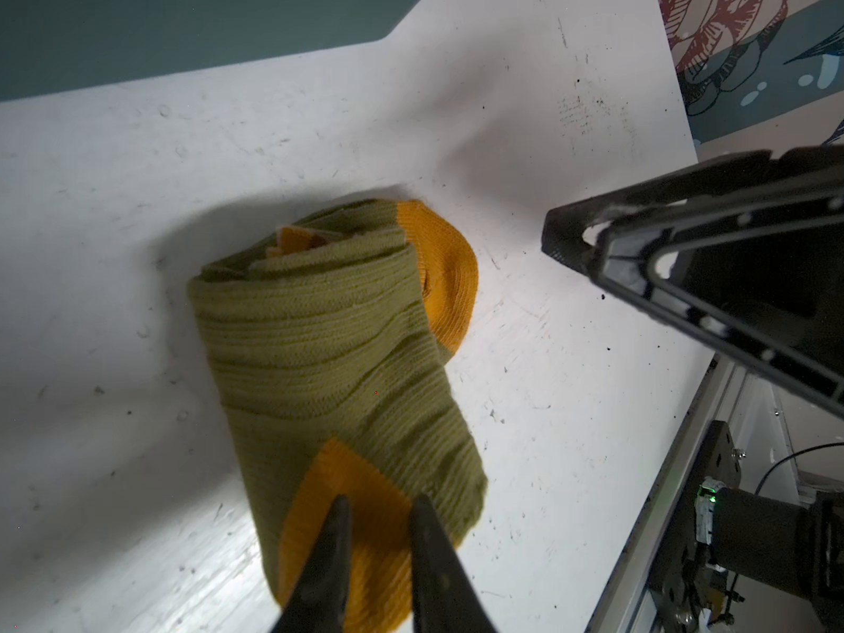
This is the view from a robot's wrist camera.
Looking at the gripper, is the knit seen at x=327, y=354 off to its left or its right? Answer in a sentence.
The side of the gripper that the knit seen at x=327, y=354 is on is the left.
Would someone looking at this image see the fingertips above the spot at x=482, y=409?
No.
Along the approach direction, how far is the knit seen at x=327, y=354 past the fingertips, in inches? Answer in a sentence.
The gripper's remaining advance to be level with the knit seen at x=327, y=354 is 1 inch.
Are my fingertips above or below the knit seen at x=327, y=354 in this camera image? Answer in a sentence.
In the camera image, the fingertips are below the knit seen at x=327, y=354.
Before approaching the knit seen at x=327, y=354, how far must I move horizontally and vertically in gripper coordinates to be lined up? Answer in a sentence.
Aligning the claw with the knit seen at x=327, y=354 in the end effector's frame takes 14 mm left and 30 mm up.
